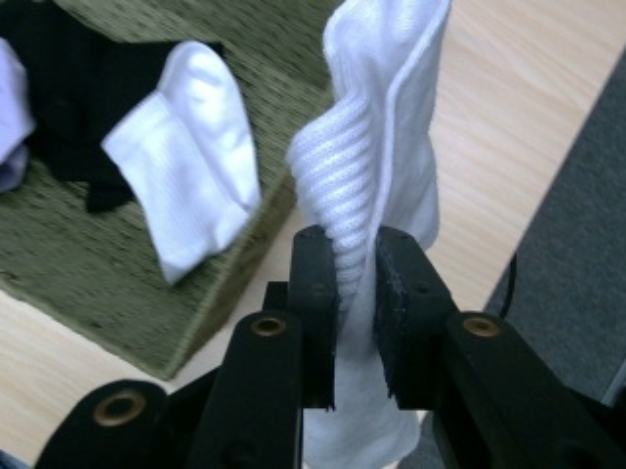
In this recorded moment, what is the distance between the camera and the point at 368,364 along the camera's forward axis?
112 millimetres

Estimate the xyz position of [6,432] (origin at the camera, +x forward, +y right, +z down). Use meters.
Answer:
(0.349, -0.254, 0.165)

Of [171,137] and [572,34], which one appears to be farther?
[572,34]

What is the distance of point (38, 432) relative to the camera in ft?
1.14

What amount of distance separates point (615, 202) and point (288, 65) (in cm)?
94.6

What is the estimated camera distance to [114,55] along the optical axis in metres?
0.33

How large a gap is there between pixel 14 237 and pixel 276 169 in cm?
19.2

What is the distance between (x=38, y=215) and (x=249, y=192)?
0.18 m

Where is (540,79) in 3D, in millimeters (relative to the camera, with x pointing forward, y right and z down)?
(345, 186, -127)

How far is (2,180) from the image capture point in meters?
0.34

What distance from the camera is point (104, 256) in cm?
34.6

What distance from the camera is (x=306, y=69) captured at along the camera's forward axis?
0.34 meters

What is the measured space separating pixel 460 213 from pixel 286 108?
0.542 ft

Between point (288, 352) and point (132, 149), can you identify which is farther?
point (132, 149)

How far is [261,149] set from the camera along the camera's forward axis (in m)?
0.34

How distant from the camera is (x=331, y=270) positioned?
88 mm

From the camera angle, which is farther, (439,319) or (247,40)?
(247,40)

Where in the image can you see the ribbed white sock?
[388,137]
